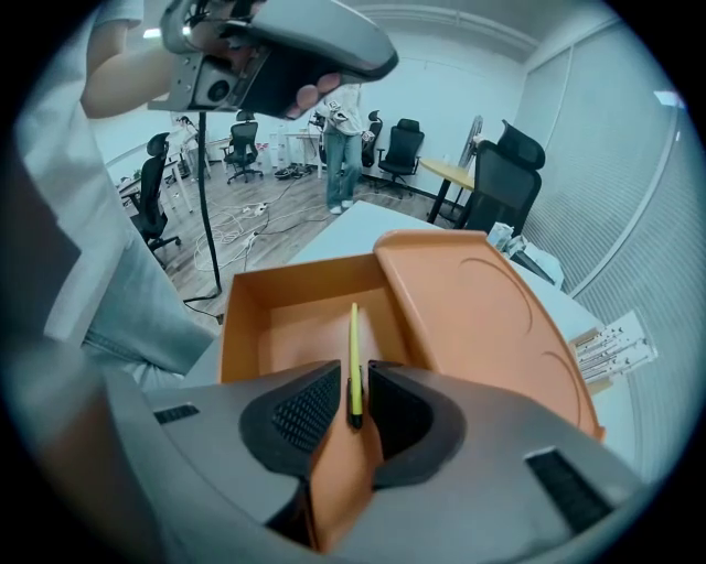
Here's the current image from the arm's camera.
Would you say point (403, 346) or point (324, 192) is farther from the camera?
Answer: point (324, 192)
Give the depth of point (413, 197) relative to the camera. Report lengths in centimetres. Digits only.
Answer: 246.9
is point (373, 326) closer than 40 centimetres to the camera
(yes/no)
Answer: Yes.
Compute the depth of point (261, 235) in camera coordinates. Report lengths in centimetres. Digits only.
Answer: 142.0
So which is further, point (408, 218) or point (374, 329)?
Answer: point (408, 218)
